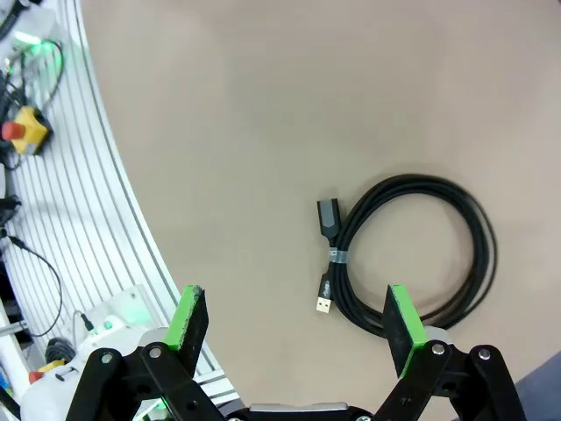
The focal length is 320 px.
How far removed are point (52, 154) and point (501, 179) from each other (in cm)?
74.4

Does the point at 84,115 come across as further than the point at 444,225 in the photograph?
Yes

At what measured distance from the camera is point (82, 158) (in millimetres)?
507

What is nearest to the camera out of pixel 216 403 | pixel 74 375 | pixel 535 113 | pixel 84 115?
pixel 535 113

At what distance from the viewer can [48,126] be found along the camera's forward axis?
518 millimetres

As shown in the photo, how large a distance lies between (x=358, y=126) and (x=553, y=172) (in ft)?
0.706

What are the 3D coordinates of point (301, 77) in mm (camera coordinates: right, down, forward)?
(20, -135, 283)

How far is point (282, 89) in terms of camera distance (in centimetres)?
28.6

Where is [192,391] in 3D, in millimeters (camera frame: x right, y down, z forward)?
(-26, 50, 80)

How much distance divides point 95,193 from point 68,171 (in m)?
0.094

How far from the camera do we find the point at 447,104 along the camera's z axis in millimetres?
257

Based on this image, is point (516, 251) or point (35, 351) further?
point (35, 351)

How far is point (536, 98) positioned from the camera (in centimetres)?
23.6

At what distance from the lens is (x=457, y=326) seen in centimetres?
25.8

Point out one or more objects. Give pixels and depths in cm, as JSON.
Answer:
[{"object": "coil", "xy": [339, 256], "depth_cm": 25.7}, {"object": "emergency stop button", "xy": [22, 127], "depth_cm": 45.9}]

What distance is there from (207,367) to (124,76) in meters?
0.444

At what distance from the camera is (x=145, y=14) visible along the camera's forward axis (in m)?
0.318

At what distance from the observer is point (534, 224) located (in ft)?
0.792
